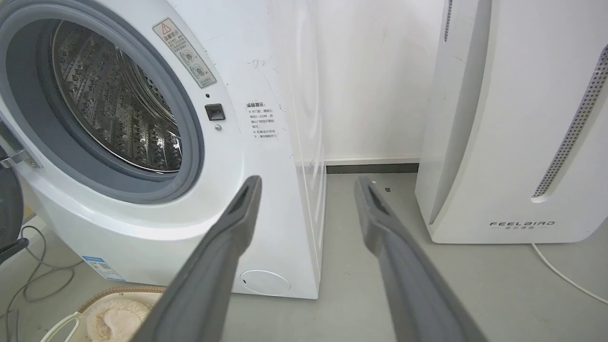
Note to self: check how much farther the spot at (300, 16) is from the camera than the spot at (259, 165).
=> 7.7 cm
The spot at (171, 260) — depth?
=> 51.5 cm
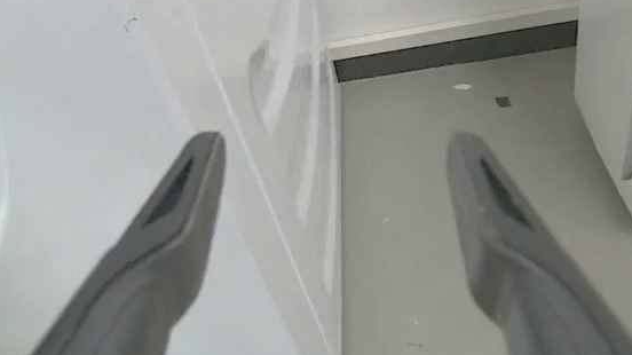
Note to self: check how much farther the spot at (500, 2) is from the camera than the spot at (109, 320).
=> 65.7 cm
The spot at (191, 118) — depth?
=> 24.8 cm
